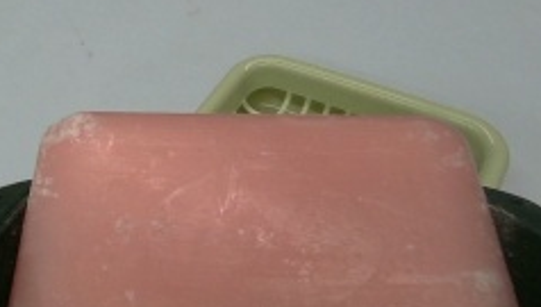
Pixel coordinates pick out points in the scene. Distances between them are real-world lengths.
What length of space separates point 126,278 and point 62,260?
0.01 m

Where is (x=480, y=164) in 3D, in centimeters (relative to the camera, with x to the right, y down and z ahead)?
(7.9, 0.5, 20.1)

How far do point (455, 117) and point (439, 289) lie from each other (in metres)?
0.15

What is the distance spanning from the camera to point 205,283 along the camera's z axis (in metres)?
0.07

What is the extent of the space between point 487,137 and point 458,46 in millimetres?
98

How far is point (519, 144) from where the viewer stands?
0.795ft

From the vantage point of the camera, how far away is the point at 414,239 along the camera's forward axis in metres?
0.08

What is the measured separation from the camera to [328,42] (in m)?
0.29

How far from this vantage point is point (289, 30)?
30.2 centimetres

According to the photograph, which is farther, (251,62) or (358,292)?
(251,62)

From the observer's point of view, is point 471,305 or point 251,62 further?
point 251,62

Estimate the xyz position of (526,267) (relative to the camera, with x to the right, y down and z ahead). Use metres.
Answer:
(0.039, 0.018, 0.081)

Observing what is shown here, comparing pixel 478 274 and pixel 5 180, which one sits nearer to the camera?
pixel 478 274

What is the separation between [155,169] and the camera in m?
0.08

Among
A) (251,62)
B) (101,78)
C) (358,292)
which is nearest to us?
(358,292)

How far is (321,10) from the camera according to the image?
0.31 metres

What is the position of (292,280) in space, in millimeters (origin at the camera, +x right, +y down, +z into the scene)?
(3, 18, 70)

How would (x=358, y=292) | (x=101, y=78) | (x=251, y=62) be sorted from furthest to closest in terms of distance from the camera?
(x=101, y=78)
(x=251, y=62)
(x=358, y=292)

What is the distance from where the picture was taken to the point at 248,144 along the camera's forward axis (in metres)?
0.08

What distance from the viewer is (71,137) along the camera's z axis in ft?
0.26

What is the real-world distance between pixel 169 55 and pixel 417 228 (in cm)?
24.1

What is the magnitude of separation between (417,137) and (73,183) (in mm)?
57
